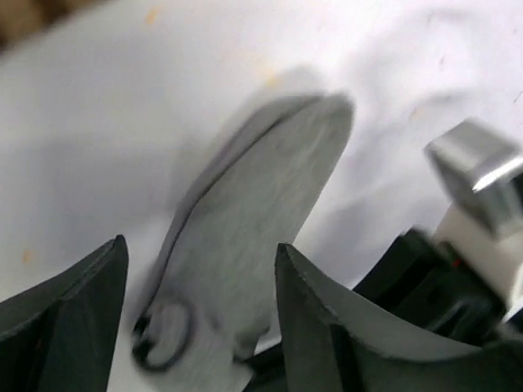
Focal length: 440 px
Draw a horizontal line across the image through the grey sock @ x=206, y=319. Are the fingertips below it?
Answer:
no
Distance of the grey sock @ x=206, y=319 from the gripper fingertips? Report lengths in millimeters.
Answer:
83
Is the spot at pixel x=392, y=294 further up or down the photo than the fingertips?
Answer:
down
